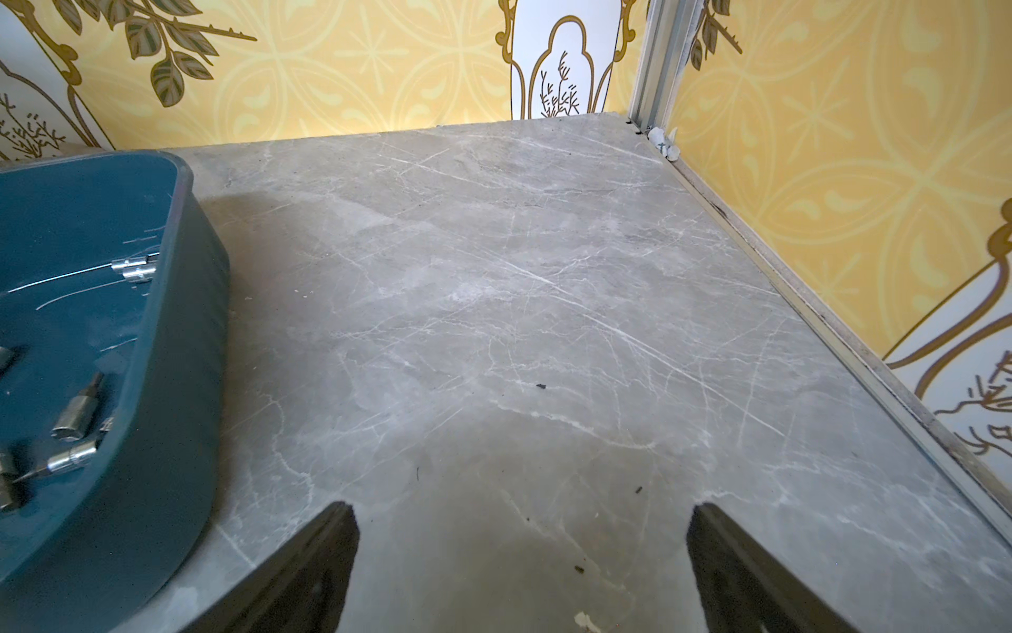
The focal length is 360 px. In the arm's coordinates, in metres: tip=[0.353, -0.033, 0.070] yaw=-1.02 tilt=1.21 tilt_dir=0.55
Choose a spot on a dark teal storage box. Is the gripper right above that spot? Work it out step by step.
Dark teal storage box: at (107, 526)
Spot straight below the gripper: (514, 570)
Error right in the picture ≈ -0.118 m
Error up in the picture ≈ 0.000 m
Picture right, in the arm's axes = (cos(yaw), sin(yaw)) = (cos(-1.02), sin(-1.02)) = (0.523, -0.852)
Picture up, in the arm's axes = (-sin(yaw), cos(yaw)) = (0.852, 0.523)
Move = error right · picture right + error up · picture up = -0.118 · (0.523, -0.852) + 0.000 · (0.852, 0.523) = (-0.062, 0.101) m
Goal = tip + move = (0.353, -0.033) + (-0.062, 0.101) = (0.291, 0.068) m
Length of the move = √((-0.062)² + 0.101²) = 0.119 m
Lined up (within 0.02 m)? 0.119 ≥ 0.02, so no
